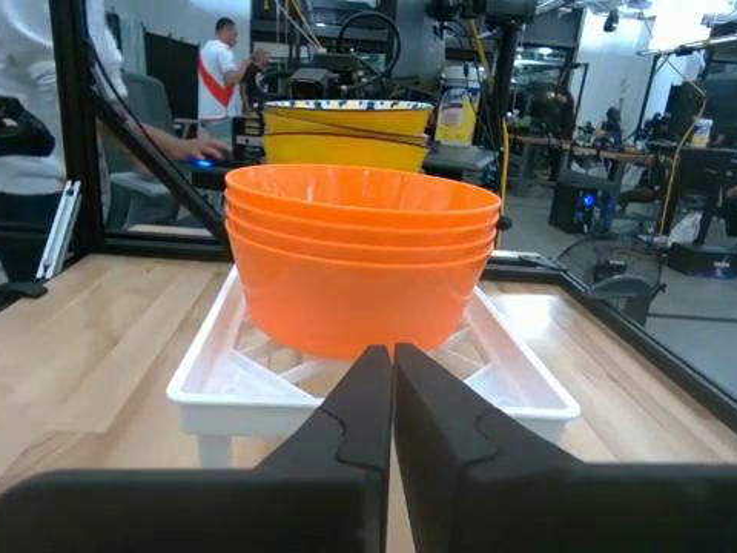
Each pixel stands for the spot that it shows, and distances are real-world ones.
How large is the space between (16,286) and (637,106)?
611.2cm

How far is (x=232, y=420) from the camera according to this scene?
15.5 cm

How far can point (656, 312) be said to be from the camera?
339.4 cm

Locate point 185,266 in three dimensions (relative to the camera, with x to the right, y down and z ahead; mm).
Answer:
(-268, -14, 714)

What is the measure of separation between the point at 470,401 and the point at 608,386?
1.616 ft

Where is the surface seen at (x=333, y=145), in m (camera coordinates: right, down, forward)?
(-0.021, -0.080, 0.303)

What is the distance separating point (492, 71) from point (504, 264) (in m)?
0.808

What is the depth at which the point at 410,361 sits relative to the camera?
3.70 inches

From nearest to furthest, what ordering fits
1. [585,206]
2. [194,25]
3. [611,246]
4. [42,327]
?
[42,327], [611,246], [585,206], [194,25]

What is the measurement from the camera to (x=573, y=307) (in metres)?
0.712

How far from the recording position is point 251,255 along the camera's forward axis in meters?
0.188

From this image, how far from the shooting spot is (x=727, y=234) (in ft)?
15.350

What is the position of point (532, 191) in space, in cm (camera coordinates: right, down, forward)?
(197.9, -103.3, 613.3)

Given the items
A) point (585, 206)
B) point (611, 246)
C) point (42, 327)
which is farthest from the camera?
point (585, 206)

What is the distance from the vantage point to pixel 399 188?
27.0 cm

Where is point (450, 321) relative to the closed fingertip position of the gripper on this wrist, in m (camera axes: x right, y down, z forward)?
(0.028, 0.000, 0.098)

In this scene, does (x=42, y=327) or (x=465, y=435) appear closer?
(x=465, y=435)

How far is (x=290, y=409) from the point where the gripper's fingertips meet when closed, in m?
0.059

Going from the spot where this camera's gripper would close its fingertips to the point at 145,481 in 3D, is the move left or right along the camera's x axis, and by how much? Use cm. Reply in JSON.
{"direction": "left", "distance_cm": 2.1}

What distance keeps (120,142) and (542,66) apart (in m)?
5.933

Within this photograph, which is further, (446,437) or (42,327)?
(42,327)

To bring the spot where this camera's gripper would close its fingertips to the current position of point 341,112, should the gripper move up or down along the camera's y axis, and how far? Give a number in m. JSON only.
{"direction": "up", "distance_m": 0.117}

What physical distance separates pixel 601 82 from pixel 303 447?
21.013 feet

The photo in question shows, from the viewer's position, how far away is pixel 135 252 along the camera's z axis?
0.737 metres

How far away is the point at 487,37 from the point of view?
1.386m

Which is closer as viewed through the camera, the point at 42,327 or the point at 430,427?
the point at 430,427

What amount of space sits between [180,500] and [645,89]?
6.345 m
